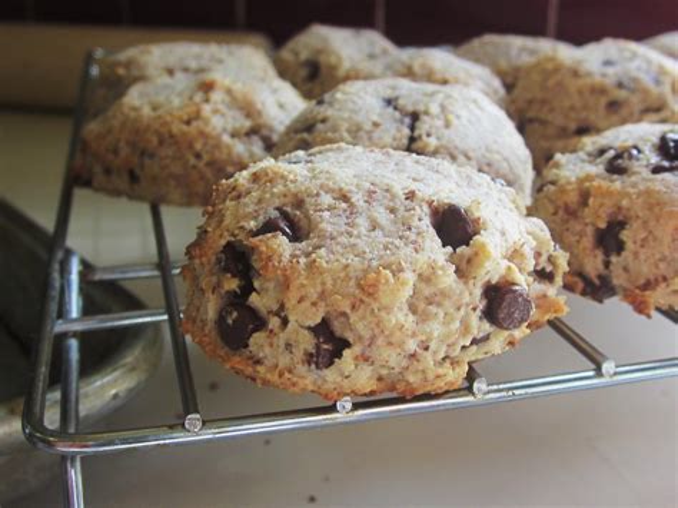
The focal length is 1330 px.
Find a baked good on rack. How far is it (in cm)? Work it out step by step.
Pixel: (366, 274)
Edge pixels: (183, 274), (564, 268)
Size in the image = √((564 − 183)² + (274 − 268)²) = 381 px
Physical size ≈ 6.6 cm
Depth = focal length × physical size ÷ size in the image = 1330 × 6.6 ÷ 381 = 23.0 cm
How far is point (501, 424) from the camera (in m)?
0.283
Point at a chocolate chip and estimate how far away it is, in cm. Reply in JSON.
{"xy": [236, 266], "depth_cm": 23.2}
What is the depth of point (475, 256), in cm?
22.6
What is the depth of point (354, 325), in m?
0.223
